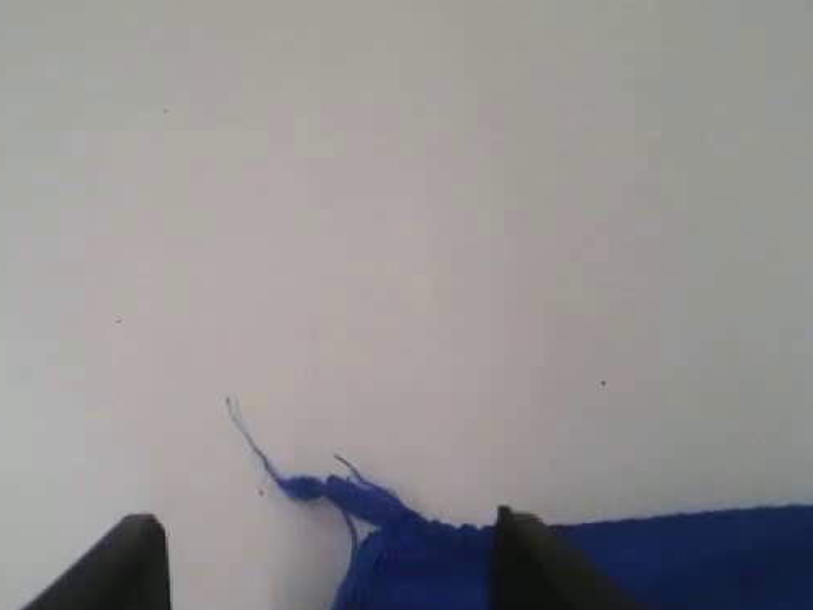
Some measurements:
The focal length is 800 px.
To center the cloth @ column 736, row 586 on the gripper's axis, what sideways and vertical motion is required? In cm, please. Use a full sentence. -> It's 8.4 cm to the right and 3.1 cm down in the gripper's frame.
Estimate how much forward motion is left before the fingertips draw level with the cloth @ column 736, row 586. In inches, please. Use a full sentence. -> To be level with the cloth @ column 736, row 586, the gripper must still advance 1.5 in.
